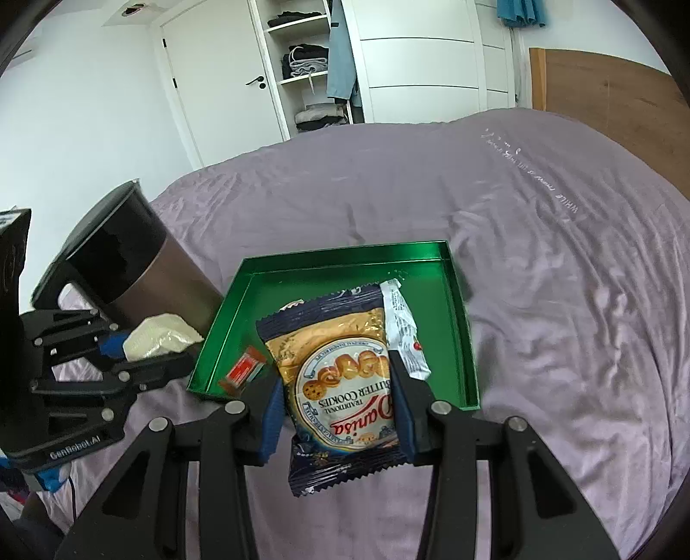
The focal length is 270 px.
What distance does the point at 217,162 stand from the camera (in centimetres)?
201.6

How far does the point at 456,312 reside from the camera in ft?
0.903

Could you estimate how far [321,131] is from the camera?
40.33 inches

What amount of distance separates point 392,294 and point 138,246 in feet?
0.882

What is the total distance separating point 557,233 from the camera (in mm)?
307

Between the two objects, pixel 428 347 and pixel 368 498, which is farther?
pixel 428 347

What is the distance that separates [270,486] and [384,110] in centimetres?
154.9

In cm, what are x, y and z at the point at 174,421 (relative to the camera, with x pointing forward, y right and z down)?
(23.0, -18.3, 14.9)

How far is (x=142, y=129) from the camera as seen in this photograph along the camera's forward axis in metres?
1.350

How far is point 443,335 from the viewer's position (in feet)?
0.878

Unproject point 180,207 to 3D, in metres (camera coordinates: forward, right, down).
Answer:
(0.720, -0.503, -0.264)

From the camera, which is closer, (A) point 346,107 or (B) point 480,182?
(B) point 480,182

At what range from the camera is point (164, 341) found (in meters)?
0.129

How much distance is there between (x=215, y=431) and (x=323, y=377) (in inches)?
1.86

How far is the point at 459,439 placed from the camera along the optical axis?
0.198 feet

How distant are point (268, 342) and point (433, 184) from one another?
1.594ft

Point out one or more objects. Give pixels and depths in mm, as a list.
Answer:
- dark cylindrical bin [142,276]: 221 mm
- tray [345,259]: 367 mm
- small orange packet [244,371]: 276 mm

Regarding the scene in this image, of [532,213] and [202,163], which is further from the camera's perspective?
[202,163]
